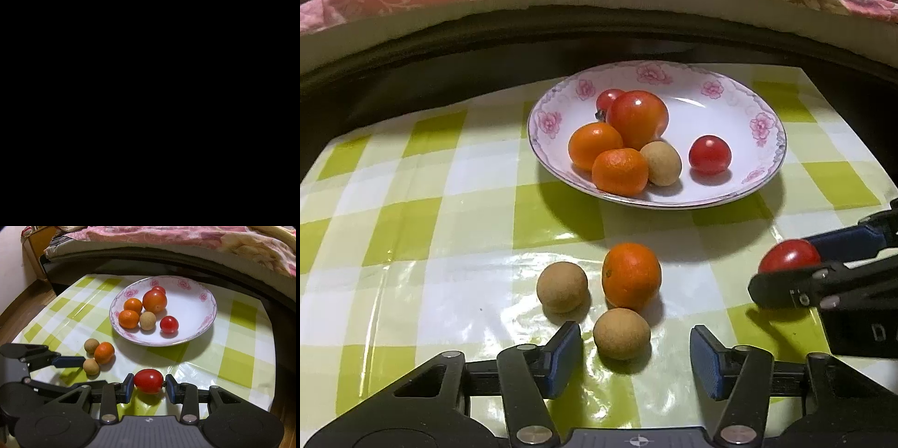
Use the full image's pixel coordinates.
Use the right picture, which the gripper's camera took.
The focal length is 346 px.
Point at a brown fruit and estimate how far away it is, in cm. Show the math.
Pixel: (621, 333)
Edge pixels: (592, 333), (650, 338)
Apparent size = sqrt((650 - 592)^2 + (338 - 333)^2) = 58 px
True size ≈ 2.6 cm
Distance = focal length * true size / apparent size = 346 * 2.6 / 58 = 15.5 cm
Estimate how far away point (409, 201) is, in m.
0.21
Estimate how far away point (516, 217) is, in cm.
20.8
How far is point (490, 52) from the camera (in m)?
0.26
